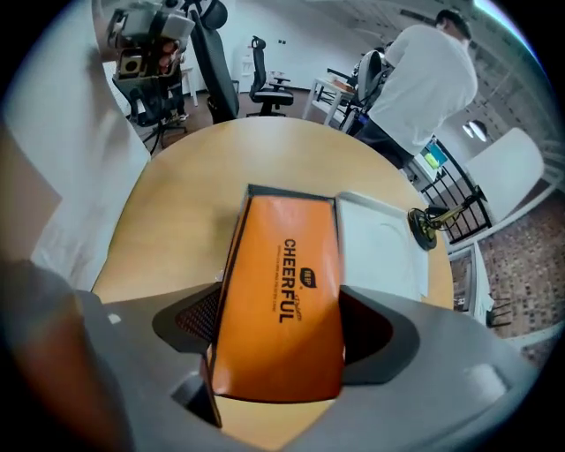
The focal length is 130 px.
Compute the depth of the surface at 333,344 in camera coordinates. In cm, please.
Approx. 5.2 cm.
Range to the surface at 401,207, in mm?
Approx. 283 mm.
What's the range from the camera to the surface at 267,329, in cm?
Approx. 5.4 cm.
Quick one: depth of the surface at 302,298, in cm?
Approx. 6.4 cm.
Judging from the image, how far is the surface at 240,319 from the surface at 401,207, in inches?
Approx. 16.2 in.
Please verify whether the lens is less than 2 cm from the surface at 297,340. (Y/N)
N.
